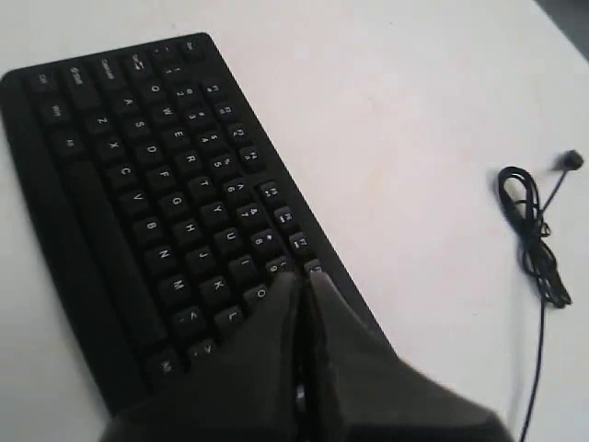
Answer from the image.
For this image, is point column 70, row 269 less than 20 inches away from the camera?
Yes.
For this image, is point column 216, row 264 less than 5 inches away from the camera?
No.
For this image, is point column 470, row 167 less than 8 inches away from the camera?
No.
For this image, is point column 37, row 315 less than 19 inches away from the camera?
Yes.
